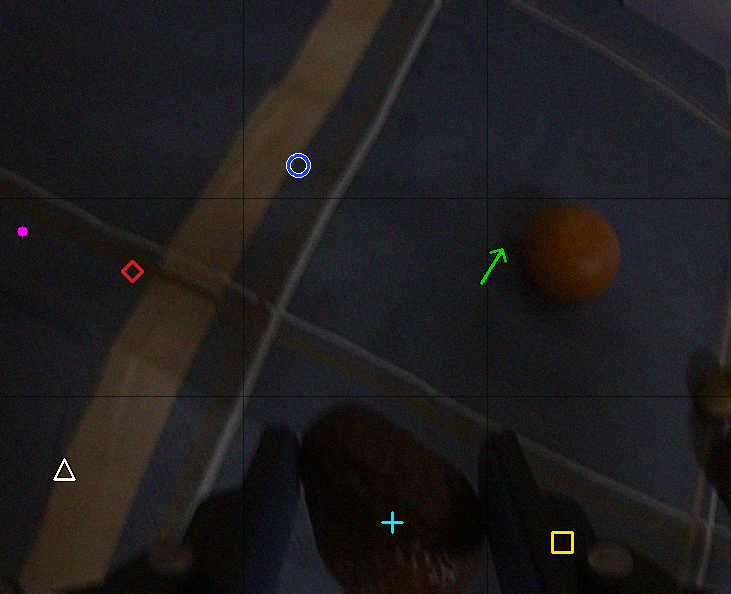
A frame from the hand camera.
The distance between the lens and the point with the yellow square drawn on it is 7.9 centimetres.
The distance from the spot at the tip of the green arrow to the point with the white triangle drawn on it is 18.1 centimetres.
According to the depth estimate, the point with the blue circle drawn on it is 22.9 centimetres from the camera.
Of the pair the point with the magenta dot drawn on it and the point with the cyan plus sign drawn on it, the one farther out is the point with the magenta dot drawn on it.
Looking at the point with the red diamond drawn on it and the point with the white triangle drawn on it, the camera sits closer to the point with the white triangle drawn on it.
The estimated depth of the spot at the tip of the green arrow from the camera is 23.7 centimetres.
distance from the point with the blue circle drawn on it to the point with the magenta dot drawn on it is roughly 10.8 centimetres
